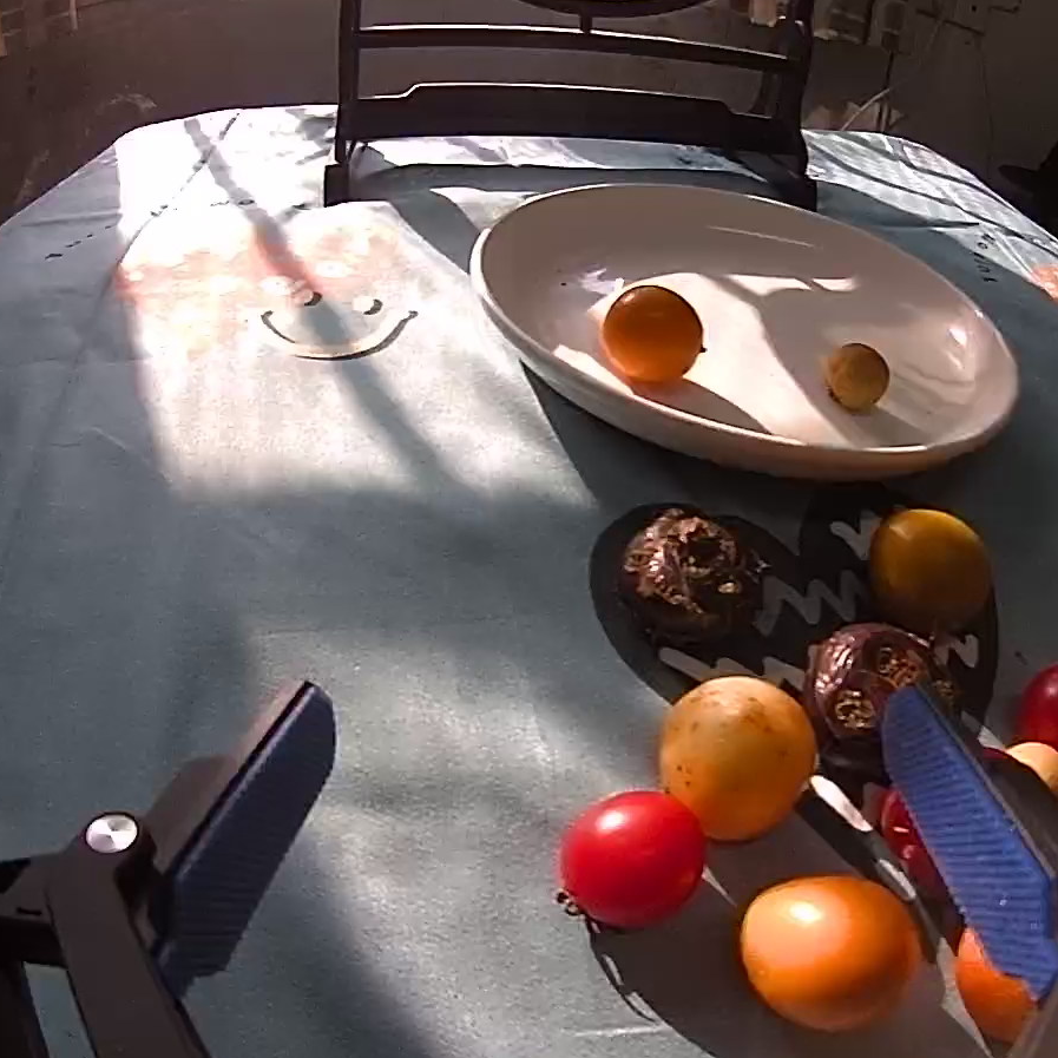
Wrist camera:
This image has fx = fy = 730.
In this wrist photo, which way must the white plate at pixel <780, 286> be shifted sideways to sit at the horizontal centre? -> left
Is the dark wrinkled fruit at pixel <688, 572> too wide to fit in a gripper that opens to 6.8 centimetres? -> nope
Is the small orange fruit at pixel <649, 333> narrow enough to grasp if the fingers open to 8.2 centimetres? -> yep
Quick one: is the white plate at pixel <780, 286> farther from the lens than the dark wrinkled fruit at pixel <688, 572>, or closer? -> farther
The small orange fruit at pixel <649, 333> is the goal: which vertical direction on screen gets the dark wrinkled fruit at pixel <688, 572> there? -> up
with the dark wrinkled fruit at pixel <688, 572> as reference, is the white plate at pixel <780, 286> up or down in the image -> up
